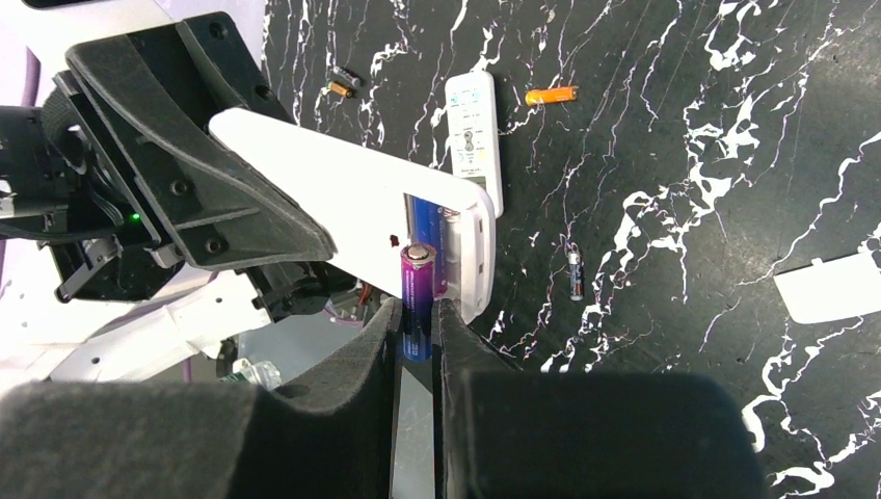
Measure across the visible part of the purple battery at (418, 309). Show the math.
Real size ~ 4.0 cm
Endpoints: (418, 243), (418, 361)
Size in the image = 361 - 243 = 118 px
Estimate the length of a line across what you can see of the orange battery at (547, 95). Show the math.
Real size ~ 4.2 cm
Endpoints: (525, 98), (577, 93)
Size in the image = sqrt((577 - 525)**2 + (98 - 93)**2) = 52 px
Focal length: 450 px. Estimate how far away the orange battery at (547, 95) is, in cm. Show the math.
Distance = focal length * real size / size in the image = 450 * 4.2 / 52 = 36.3 cm
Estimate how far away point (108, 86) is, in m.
0.168
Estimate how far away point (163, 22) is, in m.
0.197
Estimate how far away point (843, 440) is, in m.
0.292
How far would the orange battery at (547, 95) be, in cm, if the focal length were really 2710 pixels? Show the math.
Distance = focal length * real size / size in the image = 2710 * 4.2 / 52 = 218.9 cm
